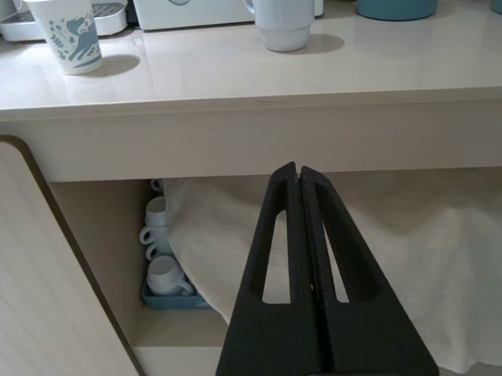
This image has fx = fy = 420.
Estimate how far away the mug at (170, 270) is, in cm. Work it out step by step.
Physical size ≈ 7.5 cm
Edges: (170, 256), (170, 295)
Apparent size = 295 − 256 = 39 px
Distance from the camera = focal length × physical size / apparent size = 420 × 7.5 / 39 = 80.8 cm
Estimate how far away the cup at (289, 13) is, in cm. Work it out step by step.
Physical size ≈ 7.4 cm
Edges: (254, 15), (314, 12)
Apparent size = √((314 − 254)² + (15 − 12)²) = 60 px
Distance from the camera = focal length × physical size / apparent size = 420 × 7.4 / 60 = 51.8 cm
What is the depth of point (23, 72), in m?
0.541
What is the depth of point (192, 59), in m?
0.536
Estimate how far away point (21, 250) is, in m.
0.589
